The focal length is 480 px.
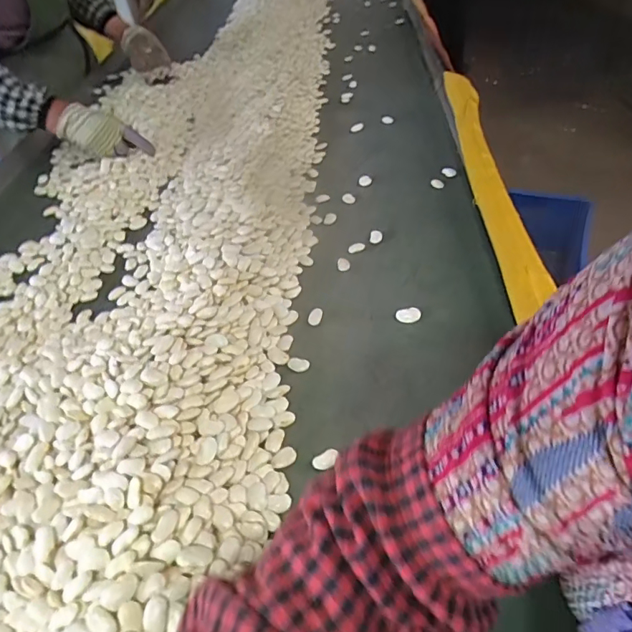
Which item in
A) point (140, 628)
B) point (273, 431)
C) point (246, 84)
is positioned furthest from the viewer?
point (246, 84)

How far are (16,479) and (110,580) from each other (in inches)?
6.26

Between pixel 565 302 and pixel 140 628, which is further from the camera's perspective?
pixel 140 628

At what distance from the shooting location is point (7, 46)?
971 mm

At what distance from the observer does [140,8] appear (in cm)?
233.4

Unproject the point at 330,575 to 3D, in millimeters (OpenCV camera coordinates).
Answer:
(7, 126, 234)

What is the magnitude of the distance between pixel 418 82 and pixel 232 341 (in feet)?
2.771

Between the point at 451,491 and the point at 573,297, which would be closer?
the point at 573,297

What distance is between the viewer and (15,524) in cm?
40.5

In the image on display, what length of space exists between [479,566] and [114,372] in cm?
38.6

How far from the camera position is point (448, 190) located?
0.741m

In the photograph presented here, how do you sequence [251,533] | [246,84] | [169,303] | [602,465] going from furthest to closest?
[246,84] > [169,303] > [251,533] > [602,465]

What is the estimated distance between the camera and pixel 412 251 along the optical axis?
636mm

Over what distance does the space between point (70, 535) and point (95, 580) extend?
1.77 inches

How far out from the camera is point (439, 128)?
0.967m

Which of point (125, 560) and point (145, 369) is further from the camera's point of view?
point (145, 369)

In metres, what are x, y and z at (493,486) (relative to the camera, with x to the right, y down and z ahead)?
(0.076, 0.073, 0.205)

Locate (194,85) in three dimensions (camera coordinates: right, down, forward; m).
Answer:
(-0.294, -0.557, 1.161)

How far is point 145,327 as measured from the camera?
1.781 feet

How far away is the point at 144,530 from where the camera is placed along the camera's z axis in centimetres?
36.6

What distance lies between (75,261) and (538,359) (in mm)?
666

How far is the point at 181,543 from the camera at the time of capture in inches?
14.23

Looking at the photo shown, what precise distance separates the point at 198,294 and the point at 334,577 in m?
0.400
